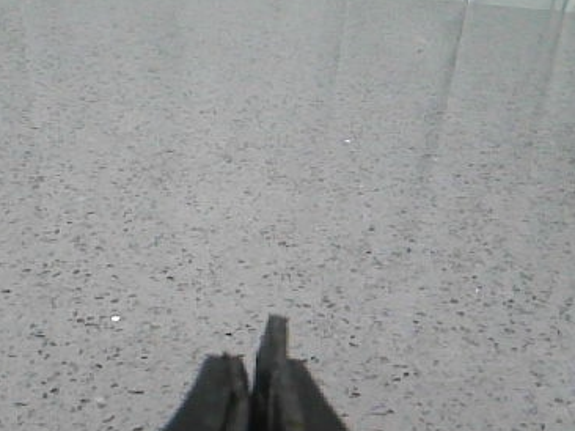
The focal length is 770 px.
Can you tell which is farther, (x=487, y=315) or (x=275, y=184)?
(x=275, y=184)

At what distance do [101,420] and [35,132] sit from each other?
0.21 meters

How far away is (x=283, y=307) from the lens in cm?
26.0

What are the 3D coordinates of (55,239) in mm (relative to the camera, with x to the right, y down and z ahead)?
(-86, 9, 284)

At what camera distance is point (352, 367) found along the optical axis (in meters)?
0.23

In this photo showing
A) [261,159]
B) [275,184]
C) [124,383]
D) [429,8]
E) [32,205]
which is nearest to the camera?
[124,383]

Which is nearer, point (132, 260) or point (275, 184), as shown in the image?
point (132, 260)

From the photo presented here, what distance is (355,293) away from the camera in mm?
273

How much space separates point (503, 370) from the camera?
0.792ft

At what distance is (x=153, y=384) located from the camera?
0.22 m

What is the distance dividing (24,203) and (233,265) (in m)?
0.09

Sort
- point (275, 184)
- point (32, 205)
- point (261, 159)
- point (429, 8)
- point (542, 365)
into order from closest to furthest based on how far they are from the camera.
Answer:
point (542, 365), point (32, 205), point (275, 184), point (261, 159), point (429, 8)

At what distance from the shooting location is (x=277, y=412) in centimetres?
9.9

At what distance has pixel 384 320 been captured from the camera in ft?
0.85

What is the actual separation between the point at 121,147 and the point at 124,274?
0.12 m

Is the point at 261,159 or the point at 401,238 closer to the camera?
the point at 401,238

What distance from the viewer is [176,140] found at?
383 mm

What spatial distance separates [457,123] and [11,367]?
0.30 meters

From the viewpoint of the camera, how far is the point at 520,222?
0.34 meters

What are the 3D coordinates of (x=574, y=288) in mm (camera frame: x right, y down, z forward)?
(107, 27, 291)

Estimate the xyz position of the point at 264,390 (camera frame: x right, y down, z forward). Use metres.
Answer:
(-0.003, 0.026, 0.113)

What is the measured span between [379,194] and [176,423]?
263 mm

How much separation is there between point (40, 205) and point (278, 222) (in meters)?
0.10
